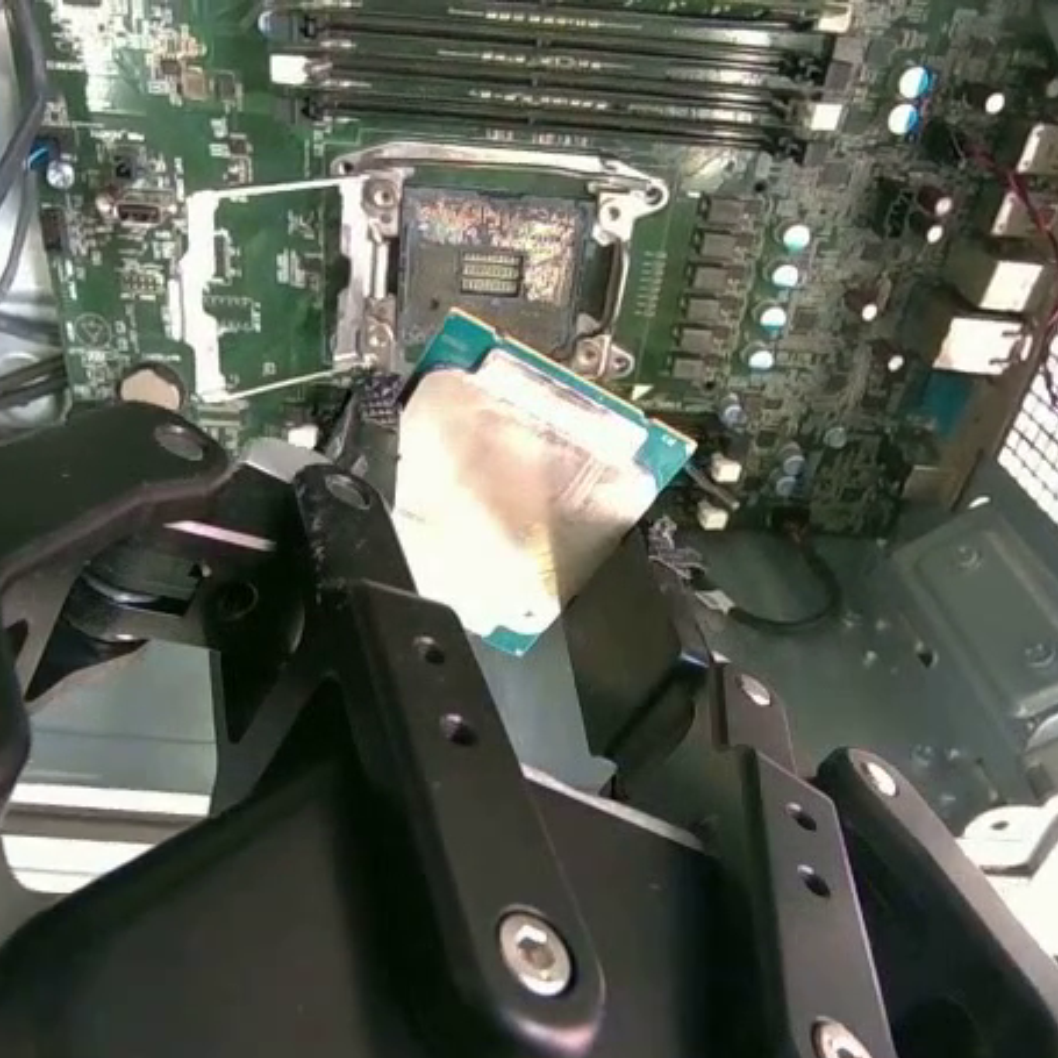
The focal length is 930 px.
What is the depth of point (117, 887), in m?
0.06
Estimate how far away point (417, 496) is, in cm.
14.5
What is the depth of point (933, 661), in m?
0.27
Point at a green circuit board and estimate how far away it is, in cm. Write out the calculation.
Pixel: (794, 373)
Edge pixels: (54, 267), (945, 267)
Size in pixels = 945 - 54 = 891 px
True size: about 28.5 cm
Depth = focal length * true size / size in pixels = 930 * 28.5 / 891 = 29.7 cm
